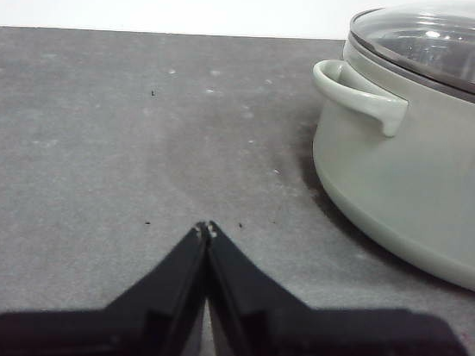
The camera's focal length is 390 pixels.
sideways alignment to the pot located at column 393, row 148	0.118 m right
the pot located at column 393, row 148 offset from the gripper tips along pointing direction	0.118 m
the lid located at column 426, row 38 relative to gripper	0.203 m right; 0.046 m up; 0.262 m forward
